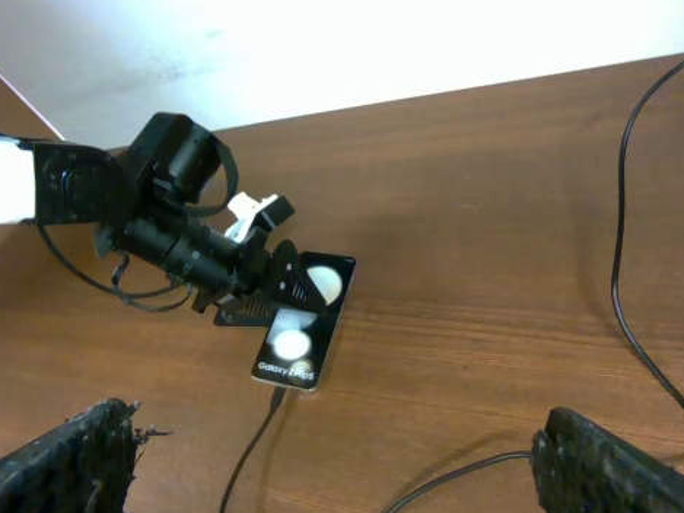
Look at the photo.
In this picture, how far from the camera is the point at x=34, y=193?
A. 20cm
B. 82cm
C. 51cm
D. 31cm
D. 31cm
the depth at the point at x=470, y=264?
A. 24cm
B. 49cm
B. 49cm
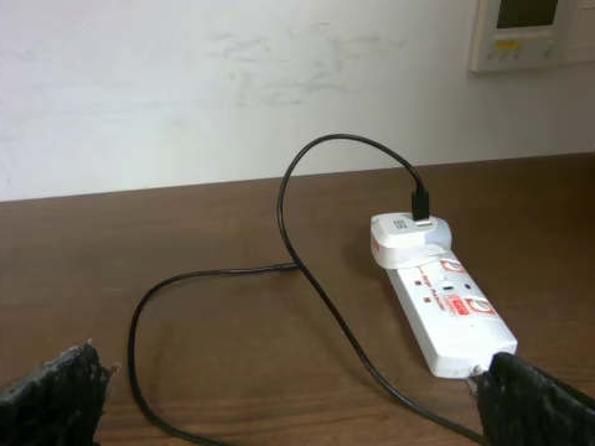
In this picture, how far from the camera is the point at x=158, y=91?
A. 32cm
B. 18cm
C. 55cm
C. 55cm
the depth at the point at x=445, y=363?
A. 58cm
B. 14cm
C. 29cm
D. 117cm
C. 29cm
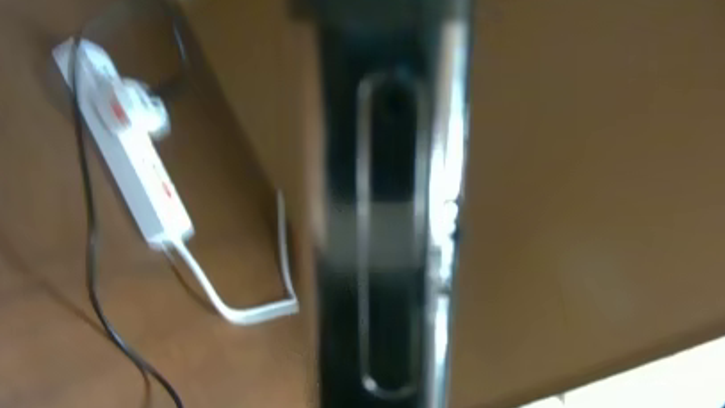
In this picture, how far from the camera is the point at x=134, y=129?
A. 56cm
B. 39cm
A. 56cm
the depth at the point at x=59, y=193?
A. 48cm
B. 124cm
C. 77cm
A. 48cm
